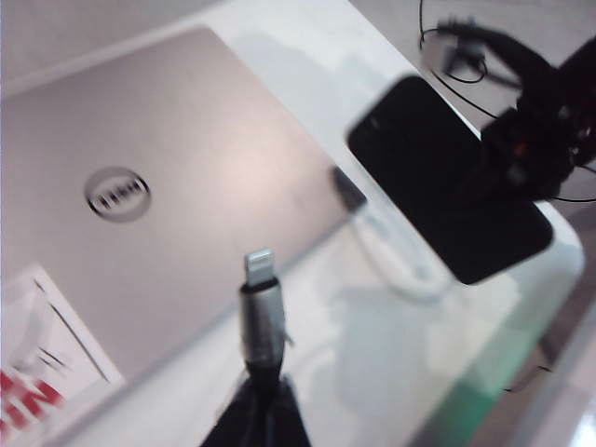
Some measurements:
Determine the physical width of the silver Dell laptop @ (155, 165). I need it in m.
0.227 metres
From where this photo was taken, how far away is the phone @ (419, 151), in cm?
31.8 centimetres
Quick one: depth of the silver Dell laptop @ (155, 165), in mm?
316 millimetres
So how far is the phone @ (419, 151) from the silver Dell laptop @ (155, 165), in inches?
7.8 inches
